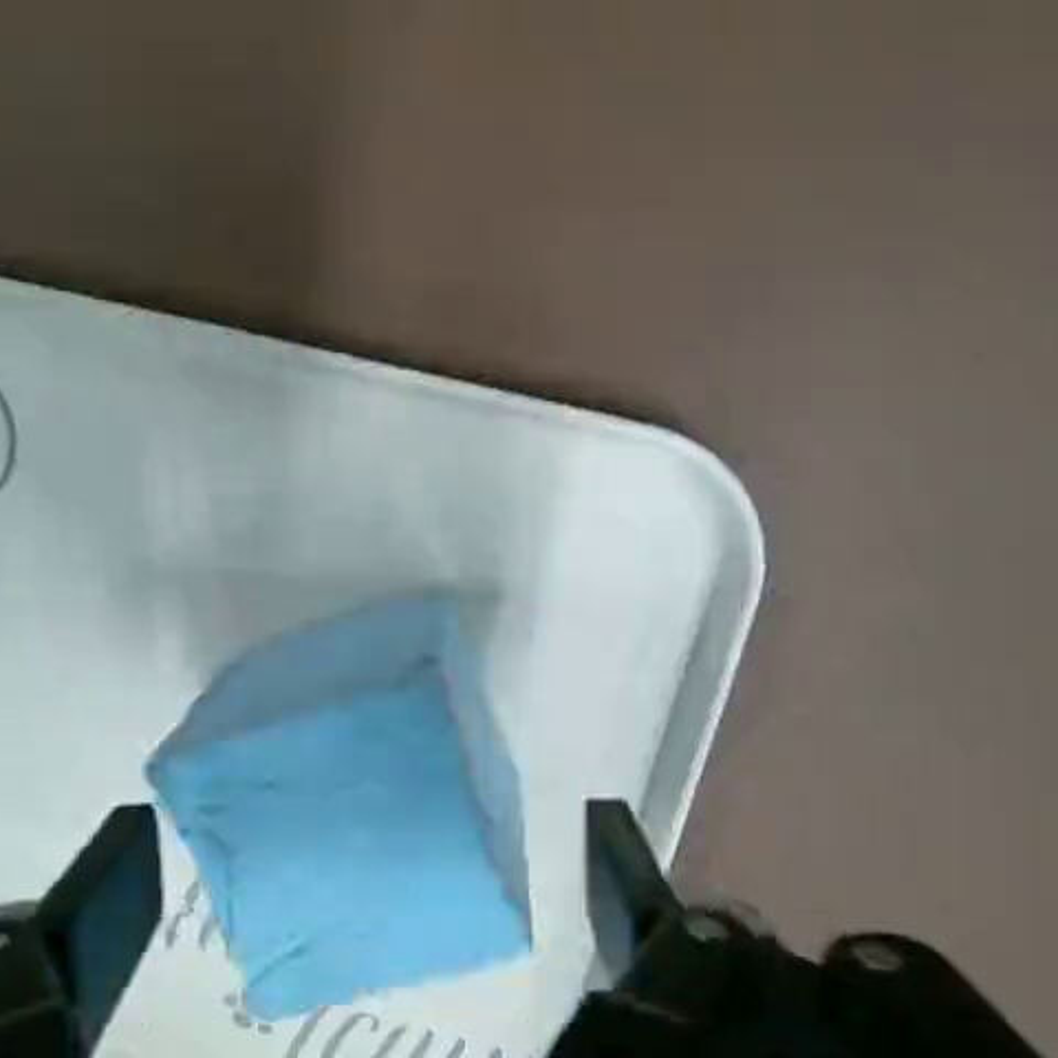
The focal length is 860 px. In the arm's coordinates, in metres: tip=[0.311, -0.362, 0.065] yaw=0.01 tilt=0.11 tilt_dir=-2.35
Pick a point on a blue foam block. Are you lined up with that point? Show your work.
Blue foam block: at (344, 796)
Going straight down, the gripper lands at: (379, 831)
Offset right in the image ≈ -0.005 m
Offset up in the image ≈ 0.010 m
Image right, in the arm's axes = (cos(yaw), sin(yaw)) = (cos(0.01), sin(0.01)) = (1.000, 0.010)
Image up, in the arm's axes = (-sin(yaw), cos(yaw)) = (-0.010, 1.000)
Move = offset right × image right + offset up × image up = -0.005 × (1.000, 0.010) + 0.010 × (-0.010, 1.000) = (-0.005, 0.010) m
Target = tip + move = (0.311, -0.362) + (-0.005, 0.010) = (0.306, -0.352) m
Distance to move = √((-0.005)² + 0.010²) = 0.011 m
Lined up (within 0.02 m)? 0.011 < 0.02, so yes
